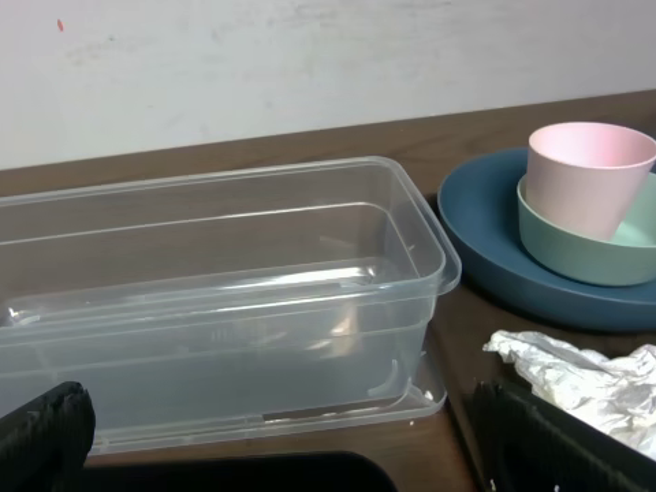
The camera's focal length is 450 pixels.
Question: The gripper must shift which way to line up with the tub at (181, 275), left or right?
Answer: left

Question: Would the tub at (181, 275) remain out ahead of the end effector after it moves 0.6 metres forward?
Answer: no

